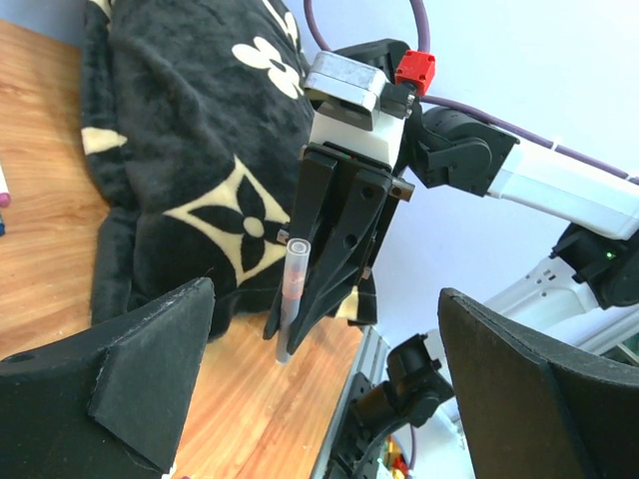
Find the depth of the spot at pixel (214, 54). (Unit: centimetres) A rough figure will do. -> 48
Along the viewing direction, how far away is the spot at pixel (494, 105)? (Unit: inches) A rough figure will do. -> 29
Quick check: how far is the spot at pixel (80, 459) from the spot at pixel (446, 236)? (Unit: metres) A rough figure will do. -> 0.77
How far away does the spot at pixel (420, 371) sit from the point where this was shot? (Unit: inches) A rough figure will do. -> 19
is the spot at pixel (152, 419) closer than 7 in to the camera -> yes
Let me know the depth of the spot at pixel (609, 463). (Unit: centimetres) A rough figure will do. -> 6
